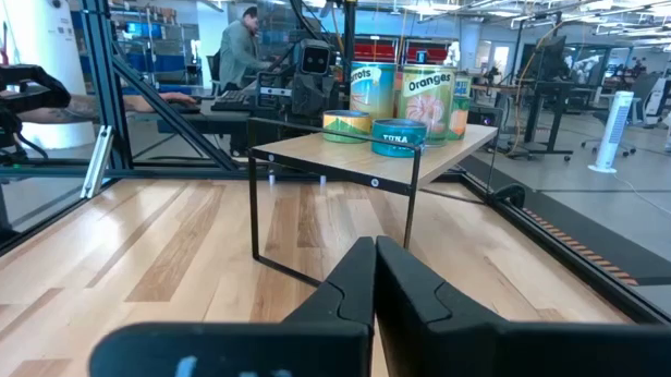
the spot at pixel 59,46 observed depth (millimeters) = 3293
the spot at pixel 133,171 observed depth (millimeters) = 729
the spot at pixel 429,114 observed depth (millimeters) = 446
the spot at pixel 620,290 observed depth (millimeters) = 393
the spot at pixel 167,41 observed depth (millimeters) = 3553
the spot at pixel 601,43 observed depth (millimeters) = 3824
